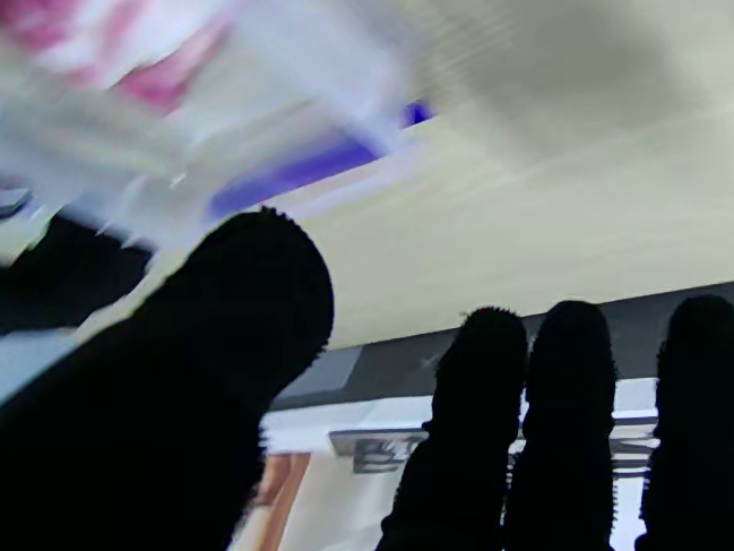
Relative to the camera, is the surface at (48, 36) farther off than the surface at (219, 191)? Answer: No
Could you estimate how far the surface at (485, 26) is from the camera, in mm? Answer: 263
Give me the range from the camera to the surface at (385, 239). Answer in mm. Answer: 474
